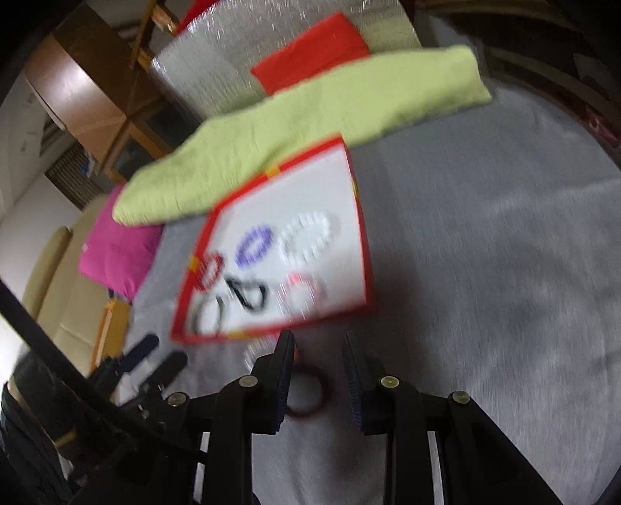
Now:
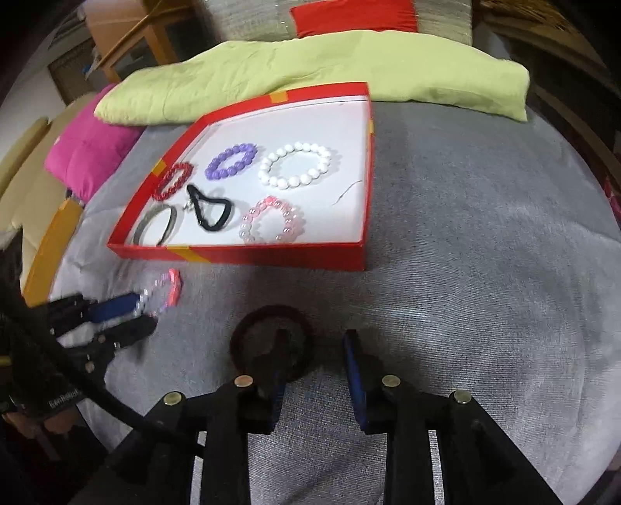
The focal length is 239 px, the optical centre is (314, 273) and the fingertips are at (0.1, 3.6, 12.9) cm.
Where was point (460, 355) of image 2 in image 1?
[469, 363]
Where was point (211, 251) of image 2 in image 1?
[261, 332]
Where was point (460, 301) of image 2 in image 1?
[461, 316]
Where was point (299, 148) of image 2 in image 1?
[304, 221]
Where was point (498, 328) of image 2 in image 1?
[500, 328]
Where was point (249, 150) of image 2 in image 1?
[264, 230]
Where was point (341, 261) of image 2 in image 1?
[358, 317]
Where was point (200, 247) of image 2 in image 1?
[252, 329]
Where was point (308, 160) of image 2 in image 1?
[315, 231]
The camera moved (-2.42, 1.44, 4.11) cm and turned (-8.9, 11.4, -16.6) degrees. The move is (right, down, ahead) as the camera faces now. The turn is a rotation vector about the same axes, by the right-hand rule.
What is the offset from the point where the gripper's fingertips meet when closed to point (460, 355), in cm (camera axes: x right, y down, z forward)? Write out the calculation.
In image 1: (469, 363)
Lens distortion: noticeable, but triangulation still works here
Corrected for the turn = (469, 363) rotated by (8.9, -11.4, 16.6) degrees = (381, 345)
Shift in x = 381 - 460 = -79 px
Pixels from centre = 381 - 314 = 67 px
Depth = (focal length * move right - pixels from centre * move ahead) / shift = (239 * (-2.42) - 67 * 4.11) / (-79) = (-578.38 - 275.37) / (-79) = -853.75 / (-79) = 10.8 cm
Right of the camera ≈ 8.1 cm
Down from the camera ≈ 4.5 cm
Offset = (right, down, depth) - fingertips = (8.1, 4.5, 10.8) - (0.1, 3.6, 12.9) = (8.0, 0.9, -2.1) cm
Between the fingers? no
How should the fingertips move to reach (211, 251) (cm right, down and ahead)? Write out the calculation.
In image 1: (261, 332)
Lens distortion: too large to triangulate
Depth by eye ≈ 15.2 cm
Right of the camera ≈ -7.0 cm
Down from the camera ≈ -1.5 cm
Offset = (right, down, depth) - fingertips = (-7.0, -1.5, 15.2) - (0.1, 3.6, 12.9) = (-7.1, -5.1, 2.3) cm
Between the fingers? no
